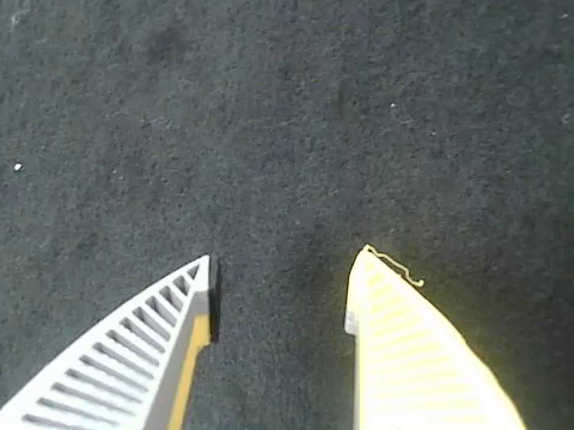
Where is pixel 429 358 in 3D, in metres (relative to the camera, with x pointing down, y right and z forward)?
(0.024, 0.023, 0.094)

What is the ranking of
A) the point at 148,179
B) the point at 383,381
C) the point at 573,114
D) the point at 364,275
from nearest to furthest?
the point at 383,381 → the point at 364,275 → the point at 573,114 → the point at 148,179

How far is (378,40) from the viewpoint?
15.0 cm

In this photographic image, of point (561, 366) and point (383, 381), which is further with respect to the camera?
point (561, 366)

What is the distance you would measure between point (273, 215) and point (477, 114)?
0.059 metres

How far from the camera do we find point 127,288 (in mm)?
158

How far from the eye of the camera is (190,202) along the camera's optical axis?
15.7cm

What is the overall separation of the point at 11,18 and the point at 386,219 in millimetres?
140

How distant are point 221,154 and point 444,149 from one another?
2.38 inches

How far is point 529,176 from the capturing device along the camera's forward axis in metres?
0.140

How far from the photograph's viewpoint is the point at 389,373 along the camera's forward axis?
0.092 meters

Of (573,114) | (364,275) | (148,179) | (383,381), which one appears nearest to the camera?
(383,381)

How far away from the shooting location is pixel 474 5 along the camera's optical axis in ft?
0.479

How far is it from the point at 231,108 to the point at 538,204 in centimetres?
8.4

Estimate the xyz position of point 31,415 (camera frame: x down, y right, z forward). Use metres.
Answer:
(0.030, -0.039, 0.081)

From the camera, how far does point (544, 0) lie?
0.469 feet

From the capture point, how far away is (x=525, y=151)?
14.0 cm

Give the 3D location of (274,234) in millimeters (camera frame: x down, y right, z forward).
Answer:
(5, -3, 151)

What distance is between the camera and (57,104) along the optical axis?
0.552ft

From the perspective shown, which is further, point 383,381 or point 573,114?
point 573,114

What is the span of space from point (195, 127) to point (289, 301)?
5.7 centimetres

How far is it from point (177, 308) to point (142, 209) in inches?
2.18
